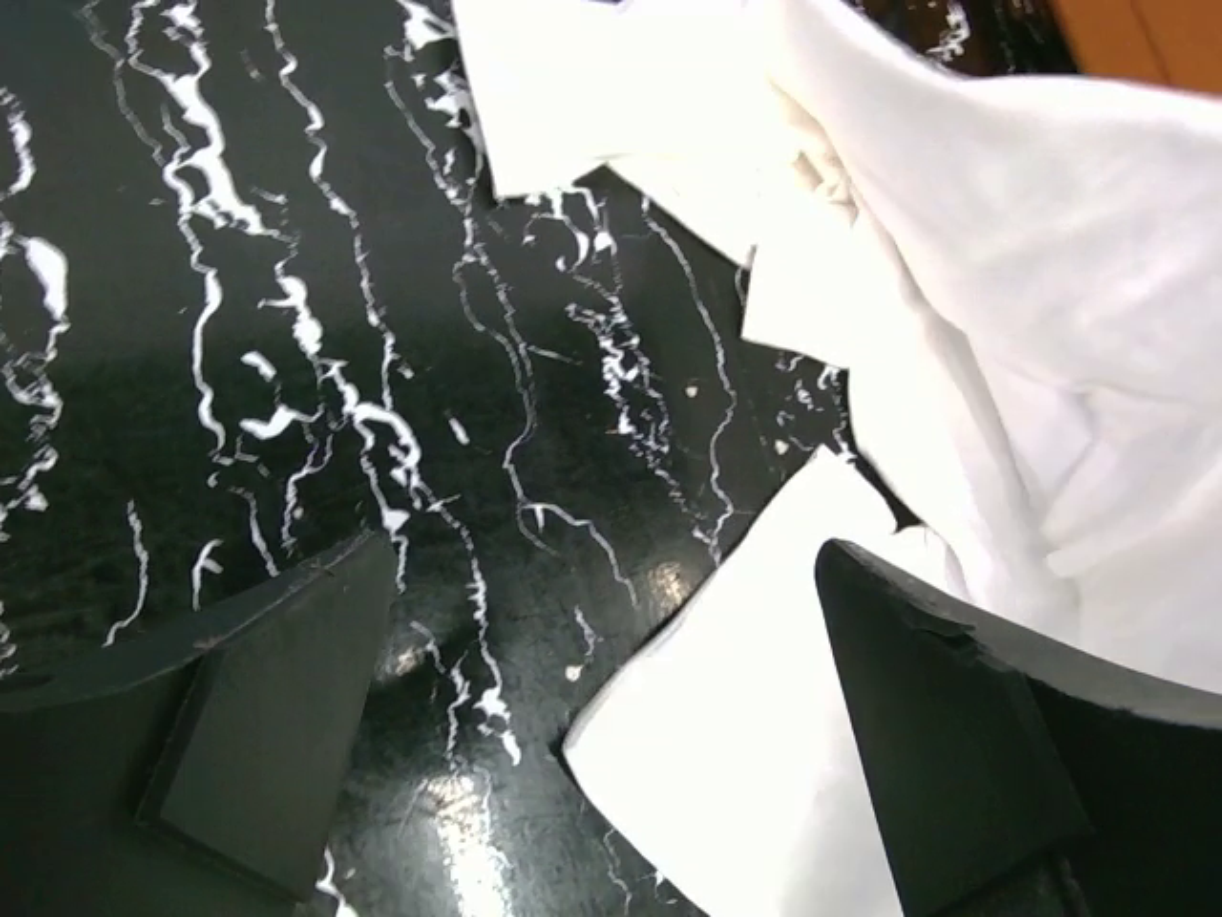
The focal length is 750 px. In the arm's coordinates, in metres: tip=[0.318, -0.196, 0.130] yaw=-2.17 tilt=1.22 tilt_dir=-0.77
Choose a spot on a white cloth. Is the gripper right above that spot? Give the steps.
White cloth: pixel (1028, 457)
Spot straight below the gripper: (459, 619)
Offset right in the picture: about 0.251 m
Offset up in the picture: about 0.083 m
Picture right, in the arm's axes = (cos(yaw), sin(yaw)) = (cos(-2.17), sin(-2.17)) = (-0.564, -0.826)
Picture up, in the arm's axes = (-sin(yaw), cos(yaw)) = (0.826, -0.564)
Move = offset right * picture right + offset up * picture up = 0.251 * (-0.564, -0.826) + 0.083 * (0.826, -0.564) = (-0.073, -0.254) m
New position = tip + move = (0.318, -0.196) + (-0.073, -0.254) = (0.245, -0.450) m
Distance to move = sqrt((-0.073)^2 + (-0.254)^2) = 0.264 m
Lined up (within 0.02 m)? 0.264 >= 0.02, so no
